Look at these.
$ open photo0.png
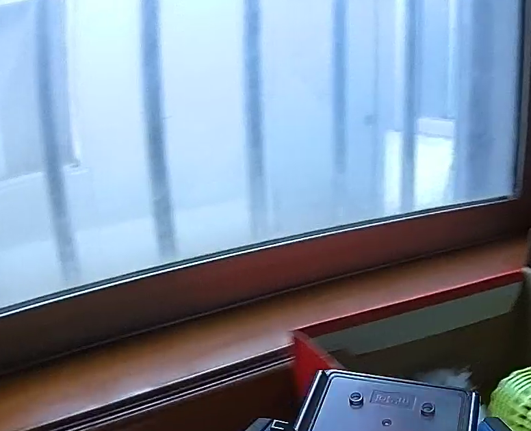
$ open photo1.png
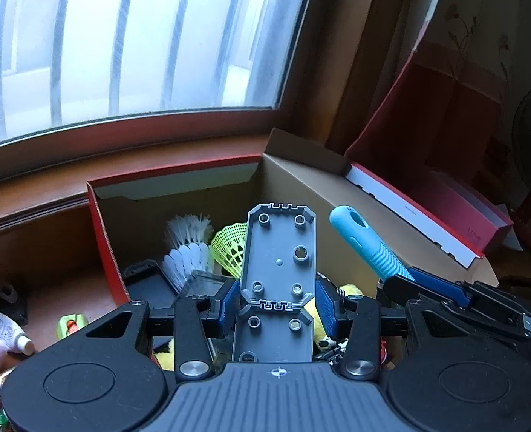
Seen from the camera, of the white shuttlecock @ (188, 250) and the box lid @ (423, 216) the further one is the box lid.
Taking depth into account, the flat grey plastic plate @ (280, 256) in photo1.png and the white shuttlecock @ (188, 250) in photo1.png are 182 mm apart.
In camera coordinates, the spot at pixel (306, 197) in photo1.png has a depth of 358 mm.
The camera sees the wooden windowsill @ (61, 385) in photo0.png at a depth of 366 mm.
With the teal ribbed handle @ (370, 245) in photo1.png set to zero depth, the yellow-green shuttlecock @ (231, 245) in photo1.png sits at 112 mm.
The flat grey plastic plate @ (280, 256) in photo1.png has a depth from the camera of 159 mm.
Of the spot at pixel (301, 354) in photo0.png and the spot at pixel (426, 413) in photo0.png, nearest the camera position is the spot at pixel (426, 413) in photo0.png.
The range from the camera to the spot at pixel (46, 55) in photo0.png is 492 mm.
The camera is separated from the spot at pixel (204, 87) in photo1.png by 575 mm.
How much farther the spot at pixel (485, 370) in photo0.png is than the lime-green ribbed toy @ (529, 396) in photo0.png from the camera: 114 mm.
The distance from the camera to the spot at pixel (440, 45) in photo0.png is 688 mm.
